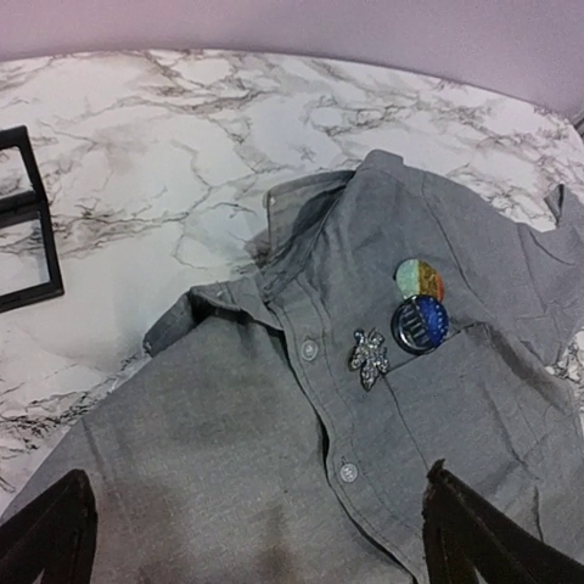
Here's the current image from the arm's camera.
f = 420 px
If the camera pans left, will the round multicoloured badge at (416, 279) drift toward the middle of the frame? no
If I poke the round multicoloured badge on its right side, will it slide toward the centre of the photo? yes
